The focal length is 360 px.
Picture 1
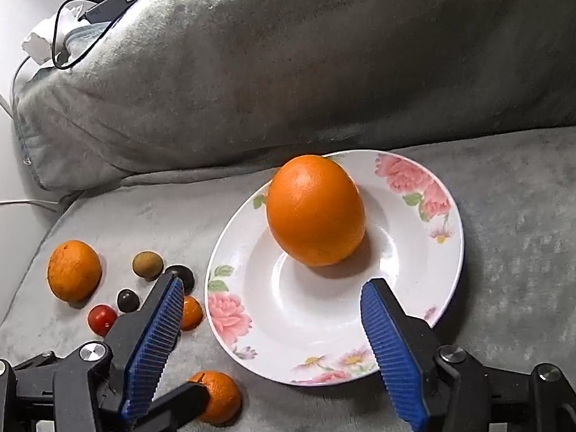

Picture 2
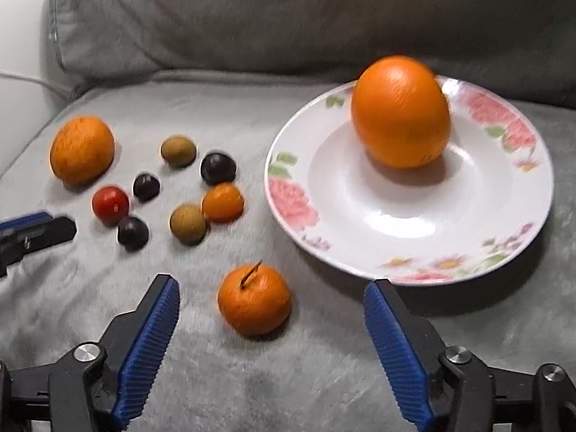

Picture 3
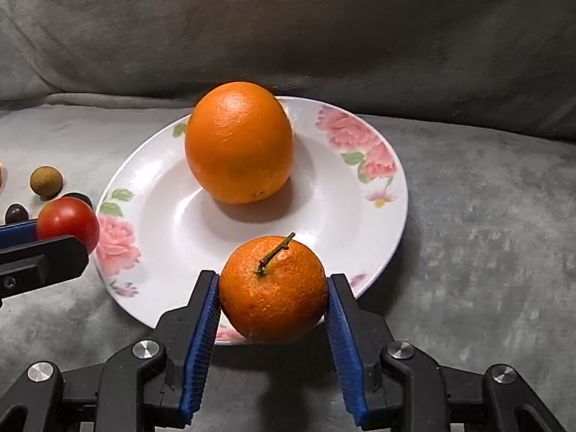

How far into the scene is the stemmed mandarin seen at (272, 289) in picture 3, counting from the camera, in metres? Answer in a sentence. Measured from the camera, the stemmed mandarin seen at (272, 289) in picture 3 is 0.10m away.
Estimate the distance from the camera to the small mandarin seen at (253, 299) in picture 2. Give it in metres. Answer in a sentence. The depth at the small mandarin seen at (253, 299) in picture 2 is 0.17m.
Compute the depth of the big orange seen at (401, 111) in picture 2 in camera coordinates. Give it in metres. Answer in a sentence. As far as I can tell, the big orange seen at (401, 111) in picture 2 is 0.19m from the camera.
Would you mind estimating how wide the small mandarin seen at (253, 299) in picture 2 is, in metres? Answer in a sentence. Side to side, the width of the small mandarin seen at (253, 299) in picture 2 is about 0.04m.
